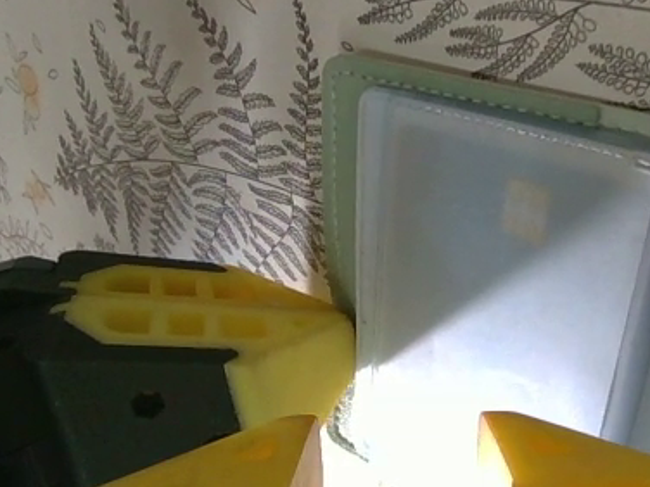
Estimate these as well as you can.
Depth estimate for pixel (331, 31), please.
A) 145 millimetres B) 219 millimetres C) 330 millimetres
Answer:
A
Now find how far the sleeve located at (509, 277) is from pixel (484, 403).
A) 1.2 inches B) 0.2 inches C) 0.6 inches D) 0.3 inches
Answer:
A
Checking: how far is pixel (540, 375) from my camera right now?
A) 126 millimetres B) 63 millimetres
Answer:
A
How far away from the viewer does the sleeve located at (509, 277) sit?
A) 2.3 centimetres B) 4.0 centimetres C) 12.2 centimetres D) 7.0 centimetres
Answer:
C
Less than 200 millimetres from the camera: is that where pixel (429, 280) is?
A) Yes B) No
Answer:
A
